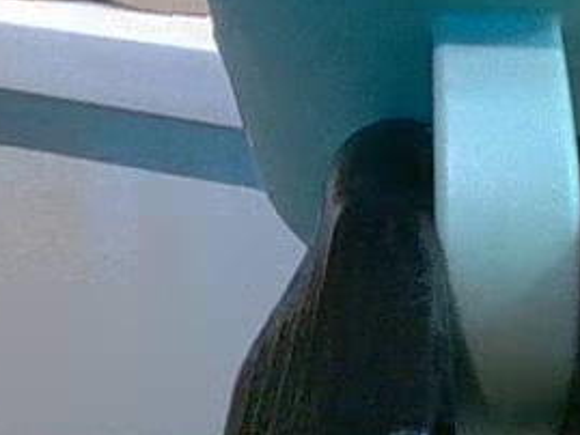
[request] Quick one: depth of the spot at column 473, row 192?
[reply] approximately 7.0 cm
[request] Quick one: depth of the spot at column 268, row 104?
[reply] approximately 11.2 cm
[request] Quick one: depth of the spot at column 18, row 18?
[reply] approximately 38.4 cm
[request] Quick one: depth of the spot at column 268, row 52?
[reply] approximately 10.0 cm
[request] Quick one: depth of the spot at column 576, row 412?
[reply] approximately 7.0 cm
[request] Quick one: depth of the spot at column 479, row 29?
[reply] approximately 7.6 cm
